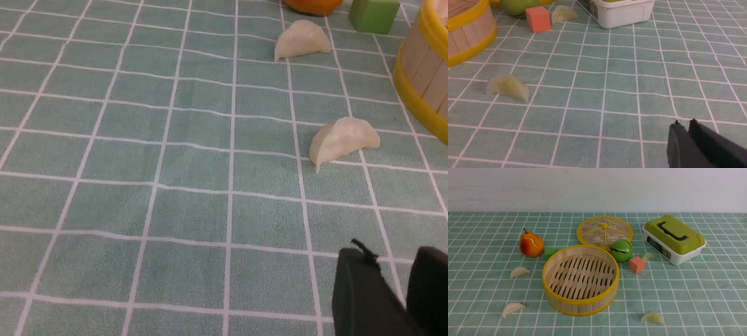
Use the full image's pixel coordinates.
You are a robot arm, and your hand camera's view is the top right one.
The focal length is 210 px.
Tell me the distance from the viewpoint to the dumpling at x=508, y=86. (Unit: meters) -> Somewhere near 0.287 m.
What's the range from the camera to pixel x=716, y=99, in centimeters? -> 31.0 cm from the camera.
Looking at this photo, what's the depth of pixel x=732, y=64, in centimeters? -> The depth is 37.6 cm.
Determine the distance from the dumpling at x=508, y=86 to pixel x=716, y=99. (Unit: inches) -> Straight line: 11.6 in.
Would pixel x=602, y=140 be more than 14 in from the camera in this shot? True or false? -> False
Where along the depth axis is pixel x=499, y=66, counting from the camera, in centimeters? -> Depth: 34.3 cm.
